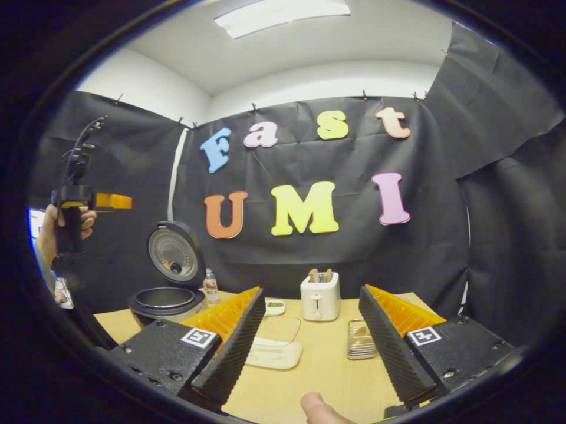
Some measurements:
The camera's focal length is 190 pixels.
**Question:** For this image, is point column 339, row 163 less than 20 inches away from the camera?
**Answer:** No.

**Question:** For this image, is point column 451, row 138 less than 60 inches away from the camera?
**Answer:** Yes.

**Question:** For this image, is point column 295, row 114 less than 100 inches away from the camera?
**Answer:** Yes.

